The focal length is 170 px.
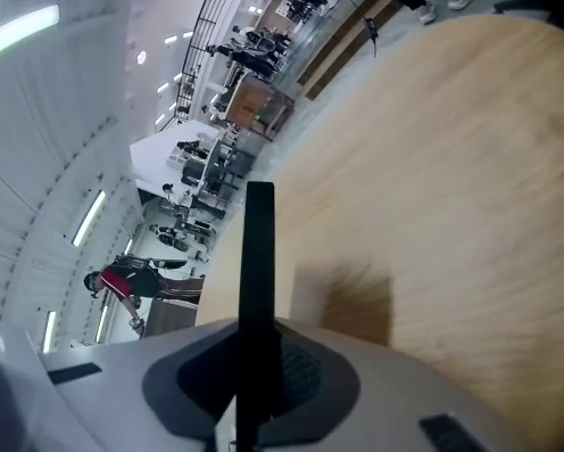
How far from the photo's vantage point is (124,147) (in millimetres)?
2351

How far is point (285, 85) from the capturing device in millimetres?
1834

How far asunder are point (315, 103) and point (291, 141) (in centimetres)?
44.0

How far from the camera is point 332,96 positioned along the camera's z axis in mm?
1223

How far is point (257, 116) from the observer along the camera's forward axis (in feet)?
6.363

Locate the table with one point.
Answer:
(479, 191)

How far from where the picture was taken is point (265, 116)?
6.442 ft

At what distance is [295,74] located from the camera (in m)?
1.674

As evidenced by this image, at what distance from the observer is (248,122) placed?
1954 millimetres

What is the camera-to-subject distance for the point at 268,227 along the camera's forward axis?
9.2 cm

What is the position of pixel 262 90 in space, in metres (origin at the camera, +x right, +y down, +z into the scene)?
(-0.180, -1.544, 1.661)

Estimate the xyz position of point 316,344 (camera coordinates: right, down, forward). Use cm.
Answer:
(1.8, 5.7, 7.4)

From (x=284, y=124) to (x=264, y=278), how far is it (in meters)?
2.330
